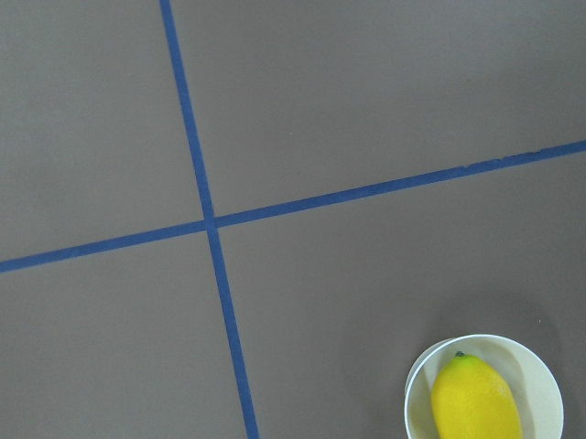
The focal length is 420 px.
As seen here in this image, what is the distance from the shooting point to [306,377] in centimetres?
36.9

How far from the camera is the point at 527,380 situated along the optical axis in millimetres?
340

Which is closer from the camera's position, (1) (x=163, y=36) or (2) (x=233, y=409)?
(2) (x=233, y=409)

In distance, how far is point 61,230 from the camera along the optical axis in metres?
0.383

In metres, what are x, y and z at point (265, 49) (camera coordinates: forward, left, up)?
(0.395, 0.026, 0.160)

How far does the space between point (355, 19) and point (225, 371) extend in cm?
34.2

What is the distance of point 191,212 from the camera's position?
0.383m

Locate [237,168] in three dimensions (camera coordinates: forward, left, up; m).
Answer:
(0.386, 0.050, 0.048)

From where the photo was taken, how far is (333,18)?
1.305 ft

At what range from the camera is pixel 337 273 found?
0.377 metres

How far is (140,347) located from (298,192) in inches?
7.69

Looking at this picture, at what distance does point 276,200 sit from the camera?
383 mm

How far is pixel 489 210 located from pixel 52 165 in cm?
39.8

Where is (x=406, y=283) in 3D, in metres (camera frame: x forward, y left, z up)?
(0.375, -0.100, -0.055)

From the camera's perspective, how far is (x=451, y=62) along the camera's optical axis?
39.3cm

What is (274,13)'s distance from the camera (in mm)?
399

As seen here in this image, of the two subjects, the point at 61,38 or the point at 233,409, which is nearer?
the point at 233,409

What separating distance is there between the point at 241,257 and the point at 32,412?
22.7 centimetres

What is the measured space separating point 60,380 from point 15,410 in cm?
4.8

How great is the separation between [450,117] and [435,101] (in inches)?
0.77
